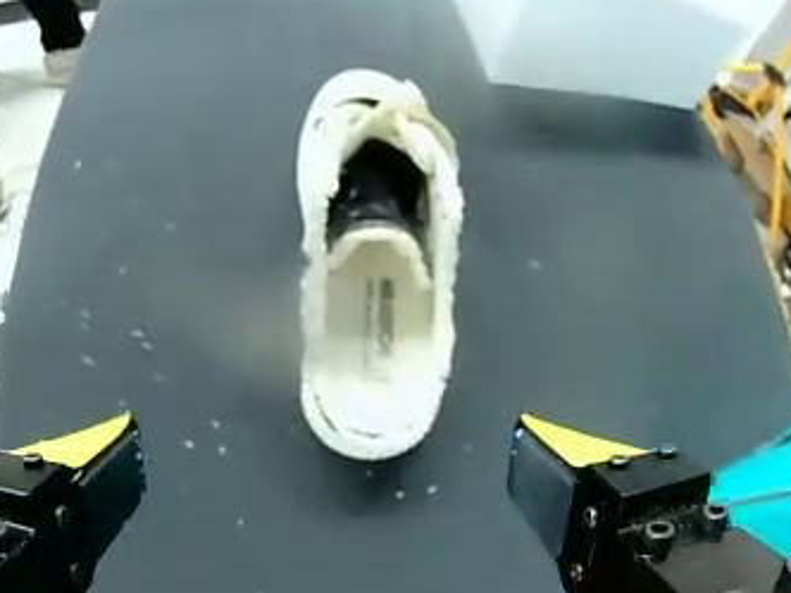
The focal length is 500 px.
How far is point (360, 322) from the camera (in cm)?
28.0
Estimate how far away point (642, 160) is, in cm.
41.5
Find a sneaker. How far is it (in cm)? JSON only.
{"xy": [377, 272], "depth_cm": 29.5}
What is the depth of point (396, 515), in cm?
25.3
